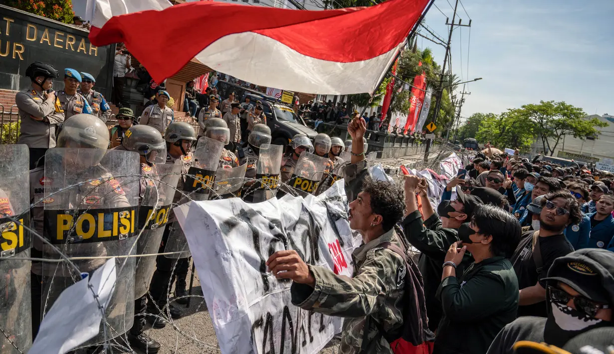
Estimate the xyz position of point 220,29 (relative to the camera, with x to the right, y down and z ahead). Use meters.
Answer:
(-0.68, -1.16, 3.09)

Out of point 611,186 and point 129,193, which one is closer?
point 129,193

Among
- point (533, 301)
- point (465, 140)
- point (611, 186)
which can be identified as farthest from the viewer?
point (465, 140)

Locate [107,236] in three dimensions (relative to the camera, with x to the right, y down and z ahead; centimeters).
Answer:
(-126, 38, 249)

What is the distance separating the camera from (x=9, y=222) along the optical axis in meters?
2.08

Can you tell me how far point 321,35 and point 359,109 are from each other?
25451mm

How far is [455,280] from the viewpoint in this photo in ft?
8.32

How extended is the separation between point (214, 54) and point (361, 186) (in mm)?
1930

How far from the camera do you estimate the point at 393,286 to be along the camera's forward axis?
216 cm

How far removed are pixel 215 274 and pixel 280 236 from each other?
0.60m

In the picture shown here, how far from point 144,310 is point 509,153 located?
4944 centimetres

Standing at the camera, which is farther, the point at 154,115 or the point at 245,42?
the point at 154,115

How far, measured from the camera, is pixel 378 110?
41.1 meters

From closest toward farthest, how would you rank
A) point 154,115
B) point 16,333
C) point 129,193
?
point 16,333 → point 129,193 → point 154,115

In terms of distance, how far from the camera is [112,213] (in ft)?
8.24

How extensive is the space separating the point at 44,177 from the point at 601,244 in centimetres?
697

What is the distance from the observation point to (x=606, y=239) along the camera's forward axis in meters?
5.81

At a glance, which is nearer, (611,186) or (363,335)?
(363,335)

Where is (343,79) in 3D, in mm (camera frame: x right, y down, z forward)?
(362, -962, 3854)

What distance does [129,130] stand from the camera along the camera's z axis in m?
4.15

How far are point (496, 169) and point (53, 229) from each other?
438 inches

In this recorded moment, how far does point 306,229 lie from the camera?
2887mm

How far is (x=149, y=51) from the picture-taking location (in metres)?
3.05
